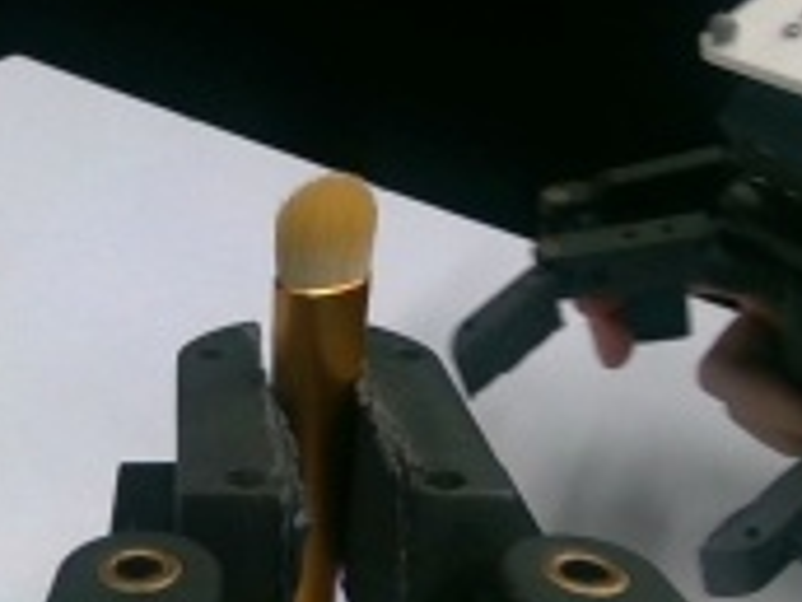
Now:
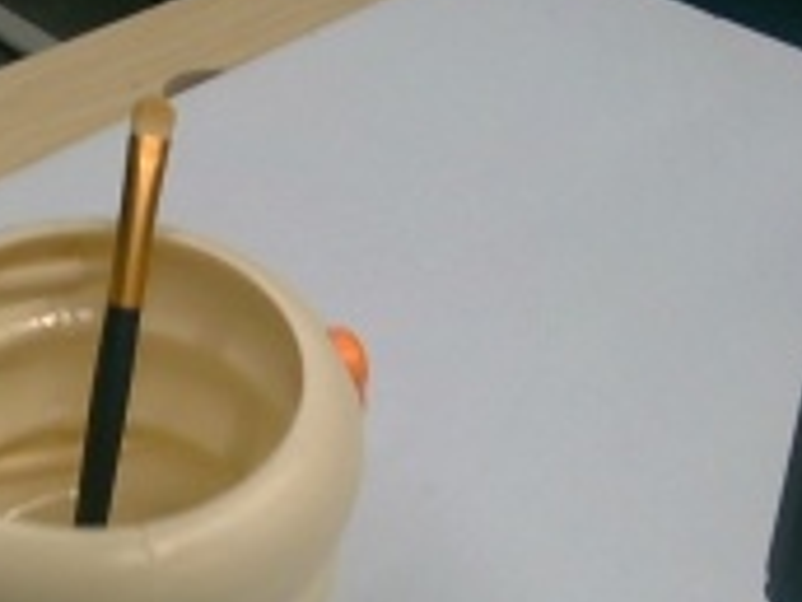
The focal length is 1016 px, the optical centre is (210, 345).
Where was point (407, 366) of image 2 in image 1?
out of view
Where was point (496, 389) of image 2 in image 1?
out of view
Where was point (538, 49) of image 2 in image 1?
[9, 150]
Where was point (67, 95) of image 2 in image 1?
out of view
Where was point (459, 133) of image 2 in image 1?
out of view
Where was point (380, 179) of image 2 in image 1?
out of view
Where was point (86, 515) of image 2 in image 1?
out of view
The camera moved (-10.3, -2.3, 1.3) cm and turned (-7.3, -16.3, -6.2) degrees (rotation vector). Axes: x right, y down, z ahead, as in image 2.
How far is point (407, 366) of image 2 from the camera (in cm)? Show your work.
Same point in image 1: out of view, so can't triangulate
Depth by eye ≈ 33.8 cm
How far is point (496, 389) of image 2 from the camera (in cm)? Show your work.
Same point in image 1: out of view, so can't triangulate
Depth by eye ≈ 33.3 cm
